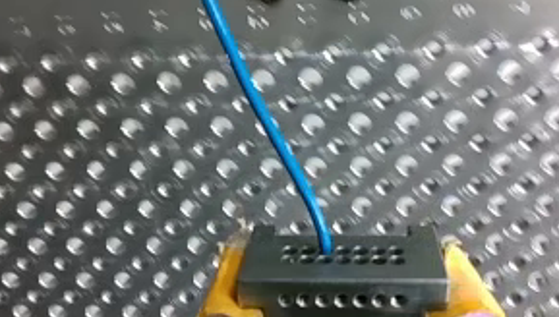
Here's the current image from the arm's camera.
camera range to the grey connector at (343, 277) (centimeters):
11
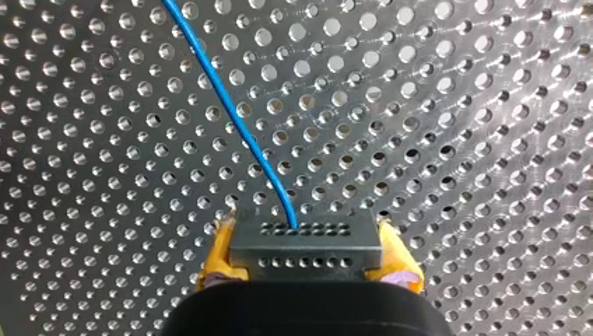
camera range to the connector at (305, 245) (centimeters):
12
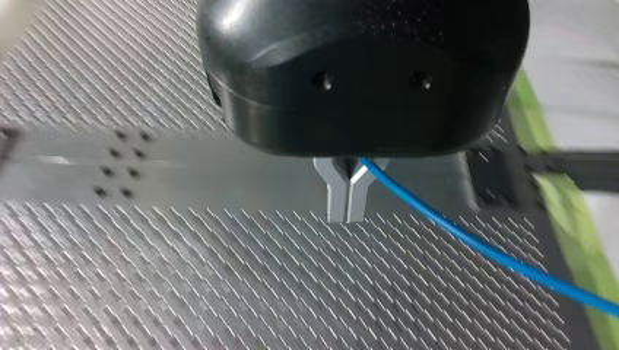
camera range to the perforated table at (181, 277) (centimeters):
46
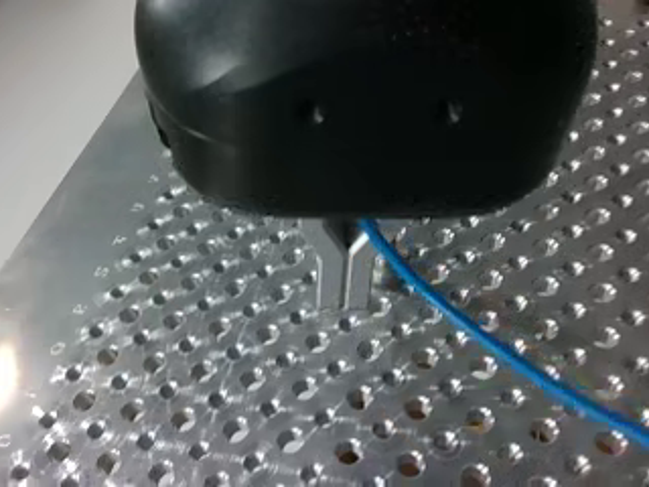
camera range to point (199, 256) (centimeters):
27
